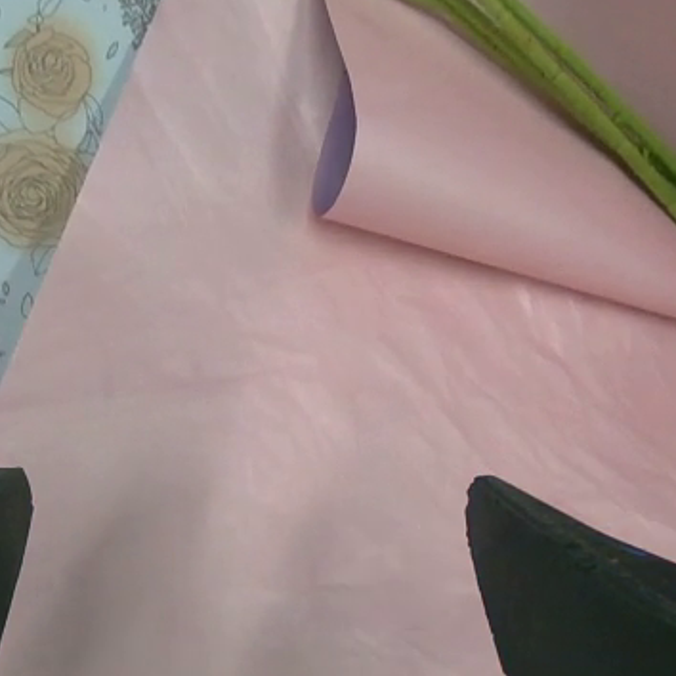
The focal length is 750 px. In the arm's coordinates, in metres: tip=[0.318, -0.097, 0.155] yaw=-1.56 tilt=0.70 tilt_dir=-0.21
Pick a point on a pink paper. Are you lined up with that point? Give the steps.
Pink paper: pixel (256, 401)
Spot straight below the gripper: (187, 380)
Offset right in the image: about 0.026 m
Offset up in the image: about -0.008 m
Image right, in the arm's axes = (cos(yaw), sin(yaw)) = (cos(-1.56), sin(-1.56)) = (0.011, -1.000)
Image up, in the arm's axes = (-sin(yaw), cos(yaw)) = (1.000, 0.011)
Move = offset right * image right + offset up * image up = 0.026 * (0.011, -1.000) + (-0.008) * (1.000, 0.011) = (-0.008, -0.026) m
Goal = tip + move = (0.318, -0.097) + (-0.008, -0.026) = (0.310, -0.123) m
Length of the move = sqrt((-0.008)^2 + (-0.026)^2) = 0.027 m
Lined up (within 0.02 m)? 0.027 >= 0.02, so no
